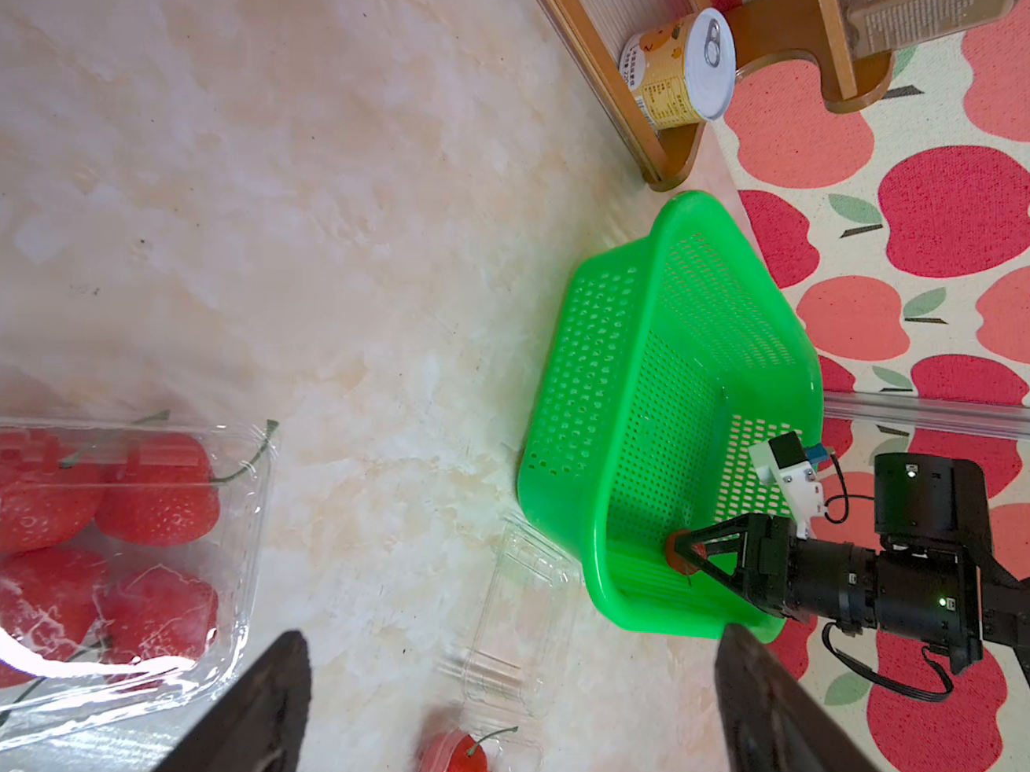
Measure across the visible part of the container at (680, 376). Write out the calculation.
Real size: about 26.7 cm
Opposite edges: (633, 630), (721, 205)
Size in the image = sqrt((721 - 633)^2 + (630 - 205)^2) = 434 px
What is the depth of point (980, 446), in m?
0.77
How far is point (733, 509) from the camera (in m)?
0.56
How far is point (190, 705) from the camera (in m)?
0.23
